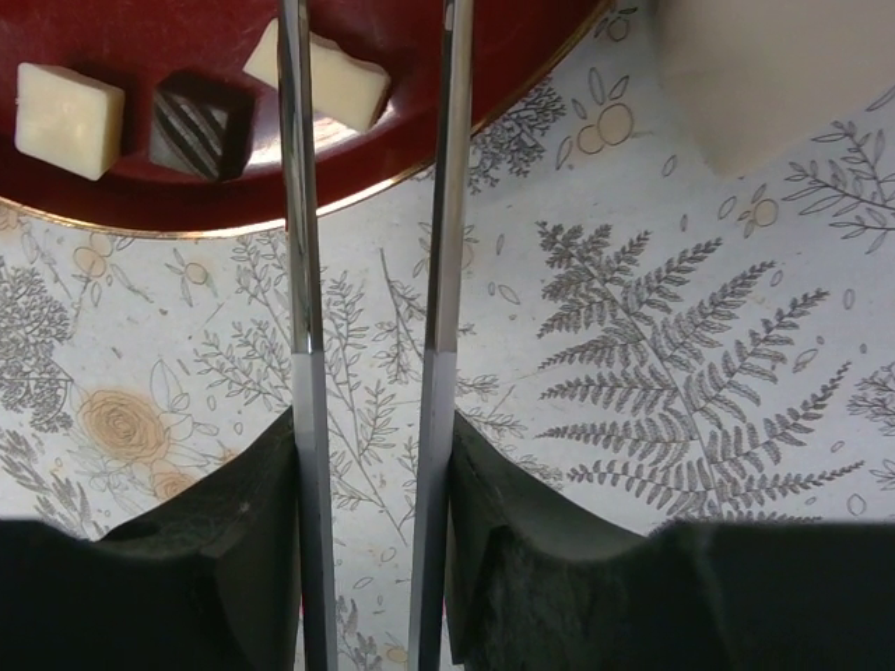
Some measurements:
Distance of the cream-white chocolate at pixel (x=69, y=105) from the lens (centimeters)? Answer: Its depth is about 17.3 cm.
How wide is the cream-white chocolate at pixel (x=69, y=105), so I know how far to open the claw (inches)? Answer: Best guess: 1.2 in.
